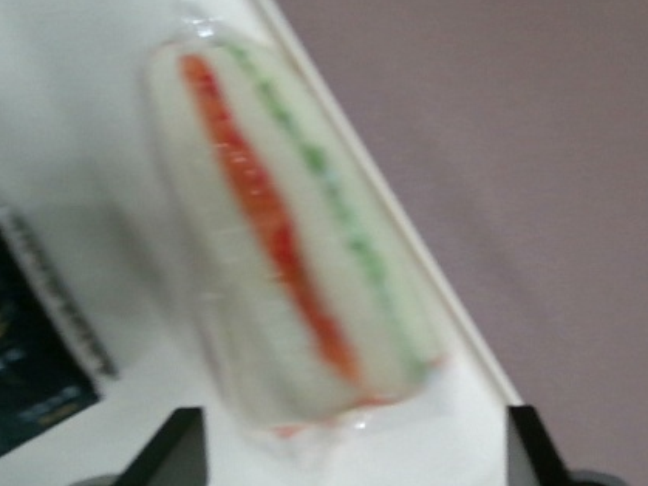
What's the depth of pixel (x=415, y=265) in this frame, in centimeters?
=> 24.9
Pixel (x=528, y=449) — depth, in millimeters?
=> 115
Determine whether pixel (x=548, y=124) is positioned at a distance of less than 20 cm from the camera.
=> no
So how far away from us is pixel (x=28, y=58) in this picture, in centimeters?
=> 22.7
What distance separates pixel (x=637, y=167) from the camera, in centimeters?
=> 25.3
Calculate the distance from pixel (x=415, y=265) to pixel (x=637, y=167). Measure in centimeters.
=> 11.2
